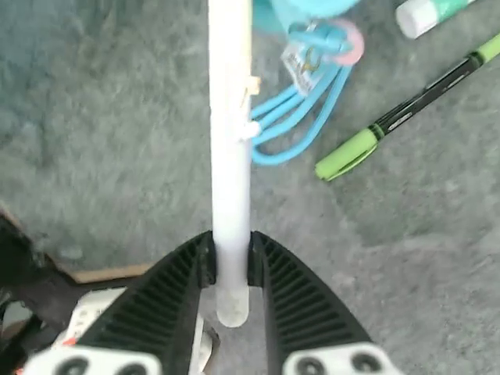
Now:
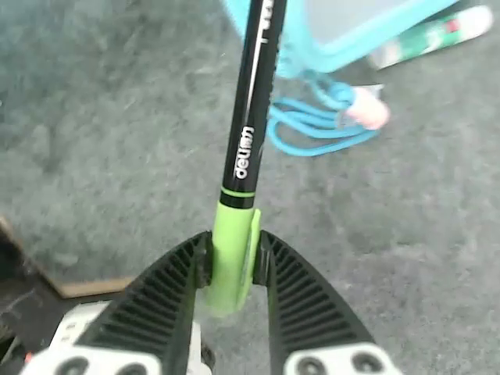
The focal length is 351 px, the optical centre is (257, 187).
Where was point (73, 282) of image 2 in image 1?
[84, 270]
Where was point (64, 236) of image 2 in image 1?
[69, 229]
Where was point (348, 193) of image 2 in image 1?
[361, 180]
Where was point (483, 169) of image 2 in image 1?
out of view
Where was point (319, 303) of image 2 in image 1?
on the gripper
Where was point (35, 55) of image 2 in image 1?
[11, 44]
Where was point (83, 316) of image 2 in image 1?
[93, 304]
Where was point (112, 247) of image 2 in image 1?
[115, 237]
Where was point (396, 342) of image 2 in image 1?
[405, 323]
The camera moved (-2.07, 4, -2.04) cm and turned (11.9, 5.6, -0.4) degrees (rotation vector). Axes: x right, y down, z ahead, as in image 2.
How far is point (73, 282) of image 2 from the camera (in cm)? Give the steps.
Match in image 1: (84, 270)
Lens distortion: small
With the camera's turn undone = (84, 270) rotated by (-11.9, -5.6, 0.4) degrees = (22, 358)
Disparity in y = 358 - 282 = 76 px
Pixels from centre = 358 - 187 = 171 px
Depth = (focal length * move down - pixels from centre * move ahead) / disparity = (351 * 4 - 171 * (-2.04)) / 76 = (1404 - (-348.84)) / 76 = 1752.84 / 76 = 23.1 cm
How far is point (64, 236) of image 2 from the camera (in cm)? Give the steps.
Match in image 1: (69, 229)
Lens distortion: small
With the camera's turn undone = (69, 229) rotated by (-11.9, -5.6, 0.4) degrees = (11, 310)
Disparity in y = 310 - 236 = 74 px
Pixels from centre = 310 - 187 = 123 px
Depth = (focal length * move down - pixels from centre * move ahead) / disparity = (351 * 4 - 123 * (-2.04)) / 74 = (1404 - (-250.92)) / 74 = 1654.92 / 74 = 22.4 cm
